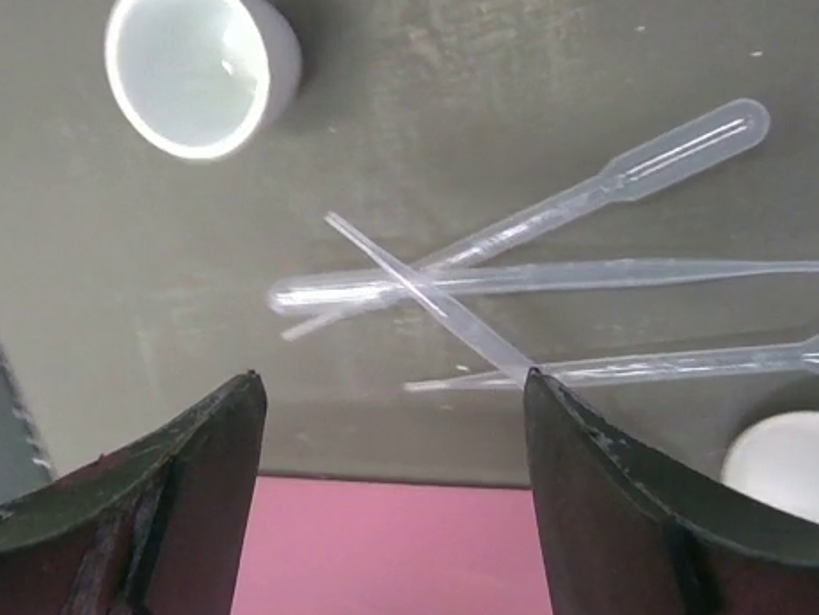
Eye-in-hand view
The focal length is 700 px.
Which half of the picture would contain the small white cup-shaped dish seen at (203,57), left or right, after a flip that keeps the left and right edges where they are?

Left

If grasping right here misses the pipette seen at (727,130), was the gripper too far to the right or left in the camera view?

Left

Which word, left or right, makes 'the pipette is not to the ___ of the gripper' true from the camera's view?

Left

Mirror this picture across its vertical midline: is the small white cup-shaped dish seen at (203,57) now left or right of centre?

Right

